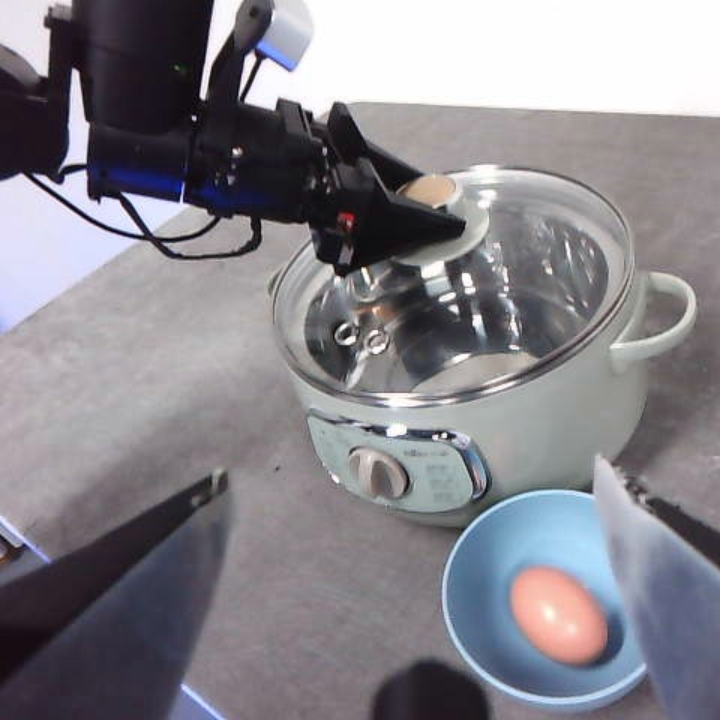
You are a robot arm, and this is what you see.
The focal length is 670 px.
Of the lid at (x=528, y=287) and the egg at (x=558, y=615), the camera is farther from the lid.
